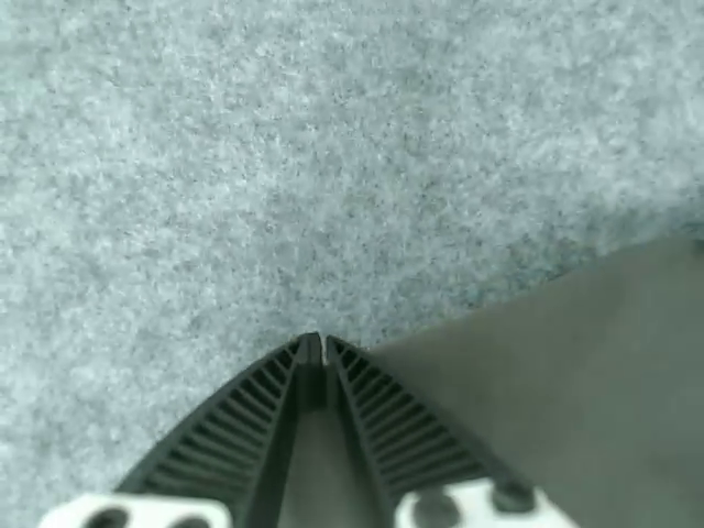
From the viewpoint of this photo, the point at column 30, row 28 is 5.6 inches away.
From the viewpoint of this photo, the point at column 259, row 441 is 3.6 inches away.
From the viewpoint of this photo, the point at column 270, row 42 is 5.8 inches away.
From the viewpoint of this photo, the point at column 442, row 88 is 6.0 inches away.
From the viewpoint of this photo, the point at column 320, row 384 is 4.8 inches away.
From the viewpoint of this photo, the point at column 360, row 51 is 5.9 inches away.
